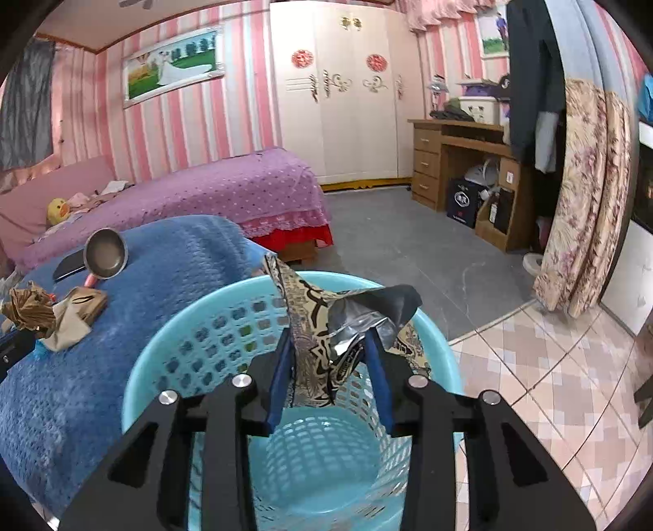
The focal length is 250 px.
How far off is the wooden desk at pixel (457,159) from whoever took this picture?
Roughly 1602 mm.
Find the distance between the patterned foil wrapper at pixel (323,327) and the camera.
Roughly 113 mm.
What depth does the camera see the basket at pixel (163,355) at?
Roughly 179 mm.
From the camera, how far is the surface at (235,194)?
Roughly 955 mm.
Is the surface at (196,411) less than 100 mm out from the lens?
Yes.
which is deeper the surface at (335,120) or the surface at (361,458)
The surface at (335,120).
